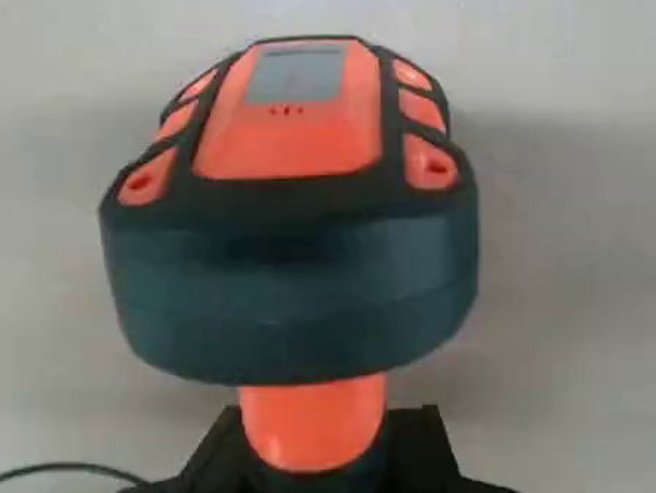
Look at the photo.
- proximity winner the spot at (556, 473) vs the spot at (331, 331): spot at (331, 331)
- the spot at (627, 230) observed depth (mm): 180
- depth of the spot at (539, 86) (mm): 166
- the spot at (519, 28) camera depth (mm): 161
